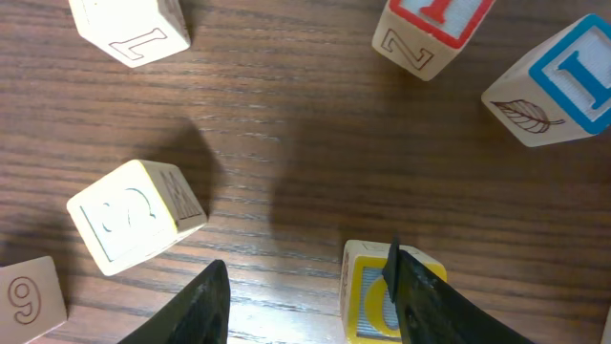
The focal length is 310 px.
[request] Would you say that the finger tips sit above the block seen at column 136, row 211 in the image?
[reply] No.
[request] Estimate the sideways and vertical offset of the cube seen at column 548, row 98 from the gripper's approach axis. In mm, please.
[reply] The in-plane displacement from the gripper axis to the cube seen at column 548, row 98 amounts to 80 mm to the right and 51 mm up.
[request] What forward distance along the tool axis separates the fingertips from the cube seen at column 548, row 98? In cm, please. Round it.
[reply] Something like 3 cm.
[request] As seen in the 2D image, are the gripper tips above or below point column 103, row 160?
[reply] In the 2D image, the gripper tips are below point column 103, row 160.
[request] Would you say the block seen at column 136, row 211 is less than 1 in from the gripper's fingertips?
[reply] no
